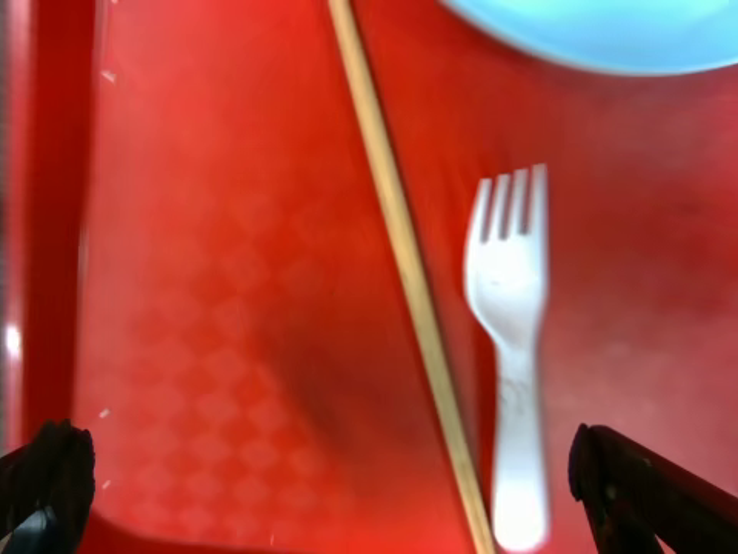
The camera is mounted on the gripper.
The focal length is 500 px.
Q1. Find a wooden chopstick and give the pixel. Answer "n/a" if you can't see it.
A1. <400, 262>

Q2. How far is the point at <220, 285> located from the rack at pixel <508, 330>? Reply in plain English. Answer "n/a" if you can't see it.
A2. n/a

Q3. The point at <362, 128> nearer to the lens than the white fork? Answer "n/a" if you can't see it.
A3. Yes

